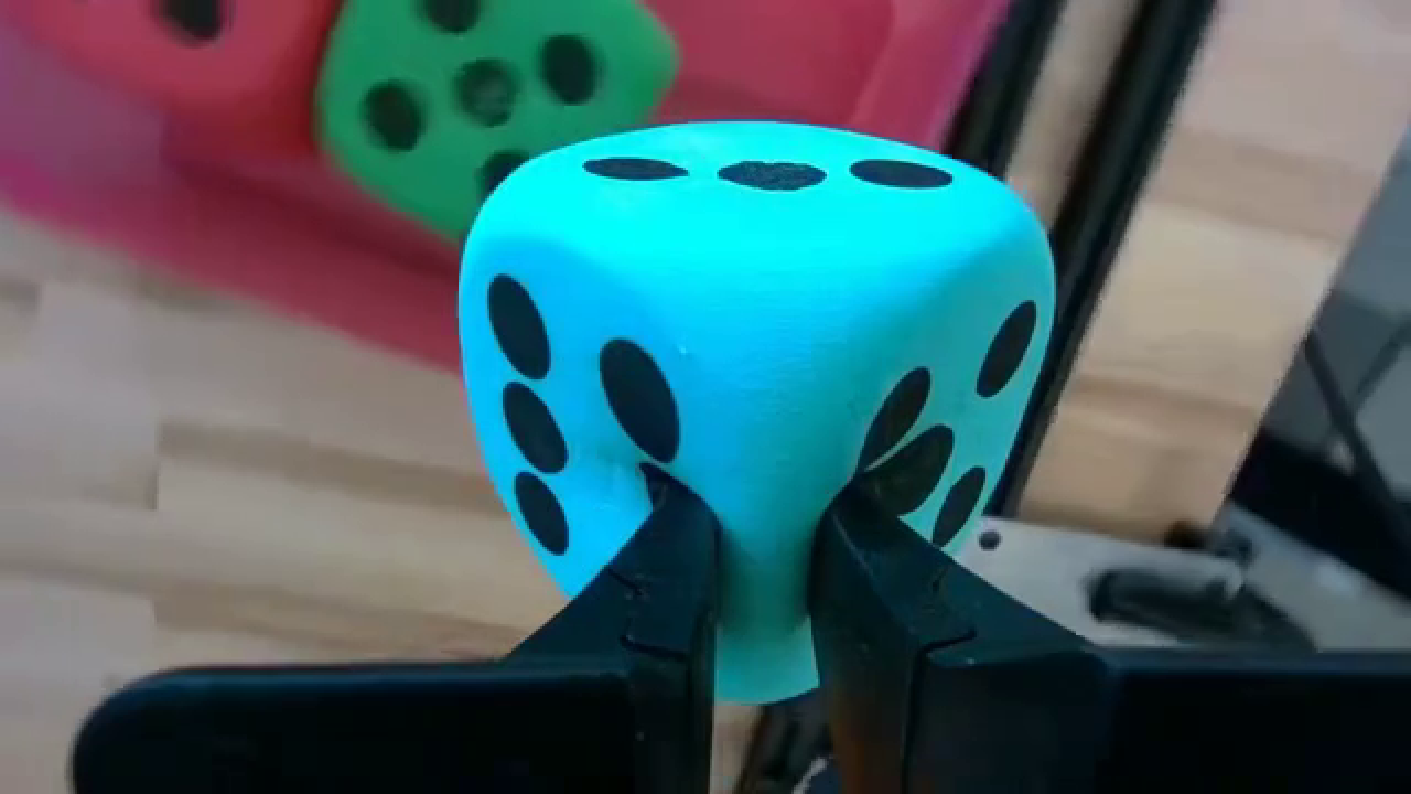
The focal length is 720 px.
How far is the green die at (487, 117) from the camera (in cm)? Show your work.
Physical size ~ 8.6 cm
Edges: (320, 117), (647, 117)
Size in pixels = 647 - 320 = 327 px
Depth = focal length * physical size / size in pixels = 720 * 8.6 / 327 = 18.9 cm
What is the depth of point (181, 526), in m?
0.302
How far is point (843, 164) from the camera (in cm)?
12.5
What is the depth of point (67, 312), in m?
0.273
